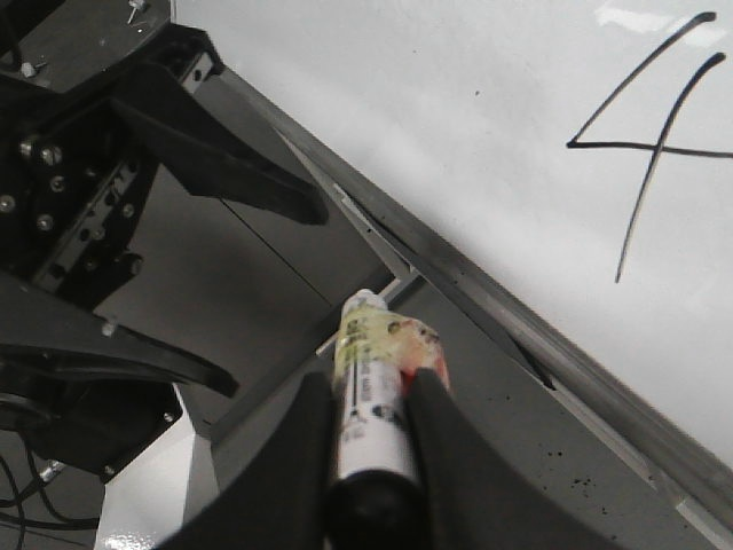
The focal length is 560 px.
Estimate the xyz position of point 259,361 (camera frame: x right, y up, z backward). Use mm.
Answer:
(-275, -242, -1382)

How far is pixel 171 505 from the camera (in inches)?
18.16

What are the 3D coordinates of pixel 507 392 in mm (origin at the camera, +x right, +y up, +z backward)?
(291, -275, -1194)

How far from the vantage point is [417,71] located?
13.04 inches

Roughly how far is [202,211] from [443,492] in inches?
41.71

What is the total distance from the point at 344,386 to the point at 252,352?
4.238 feet

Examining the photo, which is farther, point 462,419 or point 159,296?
point 159,296

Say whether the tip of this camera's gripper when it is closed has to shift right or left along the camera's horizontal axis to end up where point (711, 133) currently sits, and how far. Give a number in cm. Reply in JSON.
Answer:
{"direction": "right", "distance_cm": 11.6}

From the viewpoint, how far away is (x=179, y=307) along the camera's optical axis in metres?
1.171

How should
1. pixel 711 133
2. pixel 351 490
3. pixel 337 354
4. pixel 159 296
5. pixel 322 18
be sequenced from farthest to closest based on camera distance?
pixel 159 296 → pixel 322 18 → pixel 711 133 → pixel 337 354 → pixel 351 490

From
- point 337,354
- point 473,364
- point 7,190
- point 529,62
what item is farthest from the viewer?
point 473,364

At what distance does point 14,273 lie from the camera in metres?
0.175

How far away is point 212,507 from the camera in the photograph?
0.228ft

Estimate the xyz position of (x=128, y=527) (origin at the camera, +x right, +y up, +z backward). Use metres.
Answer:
(-0.200, -0.219, -0.468)

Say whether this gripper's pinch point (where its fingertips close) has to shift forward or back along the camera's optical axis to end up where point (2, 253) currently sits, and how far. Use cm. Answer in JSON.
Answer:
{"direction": "forward", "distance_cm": 5.6}

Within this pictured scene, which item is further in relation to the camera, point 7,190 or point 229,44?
point 229,44

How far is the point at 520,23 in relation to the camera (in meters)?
0.257

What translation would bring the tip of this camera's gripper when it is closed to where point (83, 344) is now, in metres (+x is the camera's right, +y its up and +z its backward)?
(-0.094, 0.006, -0.065)

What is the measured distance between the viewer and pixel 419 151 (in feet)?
1.127

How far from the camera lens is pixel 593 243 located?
243 millimetres

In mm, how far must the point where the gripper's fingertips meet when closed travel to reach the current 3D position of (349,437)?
30

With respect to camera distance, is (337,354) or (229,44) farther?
(229,44)

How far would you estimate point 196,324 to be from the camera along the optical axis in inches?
47.95

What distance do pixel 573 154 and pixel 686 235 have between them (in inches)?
2.34

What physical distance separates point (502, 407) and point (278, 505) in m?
1.186

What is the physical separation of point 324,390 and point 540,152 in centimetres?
19.5

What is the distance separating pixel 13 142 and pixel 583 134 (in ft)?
0.688
